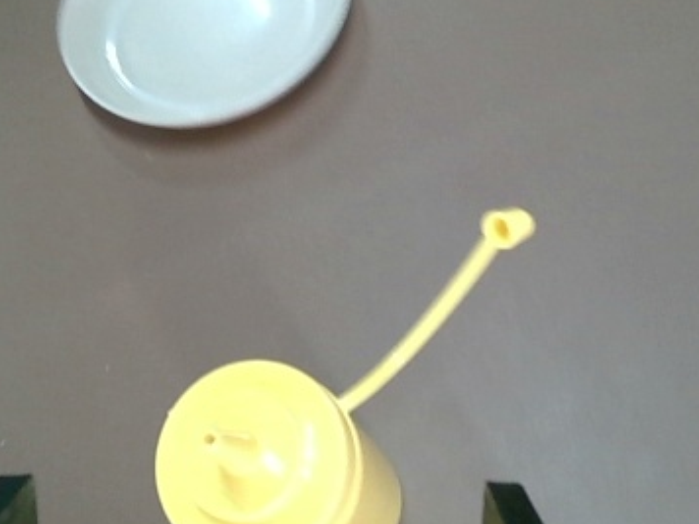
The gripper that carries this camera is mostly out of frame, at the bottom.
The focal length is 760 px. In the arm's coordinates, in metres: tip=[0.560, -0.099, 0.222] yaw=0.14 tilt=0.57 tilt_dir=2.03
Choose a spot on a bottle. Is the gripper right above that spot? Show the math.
Bottle: at (264, 471)
Going straight down, the gripper lands at: (319, 514)
Error right in the picture: about -0.014 m
Error up in the picture: about 0.012 m
Picture right, in the arm's axes = (cos(yaw), sin(yaw)) = (cos(0.14), sin(0.14)) = (0.990, 0.140)
Picture up, in the arm's axes = (-sin(yaw), cos(yaw)) = (-0.140, 0.990)
Move = error right * picture right + error up * picture up = -0.014 * (0.990, 0.140) + 0.012 * (-0.140, 0.990) = (-0.016, 0.010) m
Target = tip + move = (0.560, -0.099) + (-0.016, 0.010) = (0.544, -0.089) m
Distance to move = sqrt((-0.016)^2 + 0.010^2) = 0.019 m
Lined up (within 0.02 m)? 0.019 < 0.02, so yes
